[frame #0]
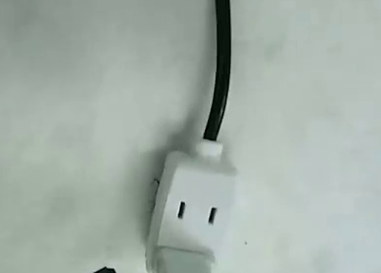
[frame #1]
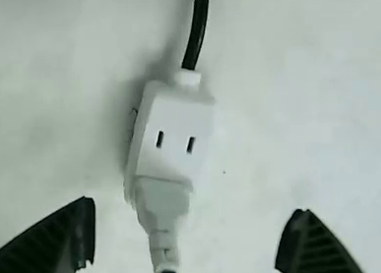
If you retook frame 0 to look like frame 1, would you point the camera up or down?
down
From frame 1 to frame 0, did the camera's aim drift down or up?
up
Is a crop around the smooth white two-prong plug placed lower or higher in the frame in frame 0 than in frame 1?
lower
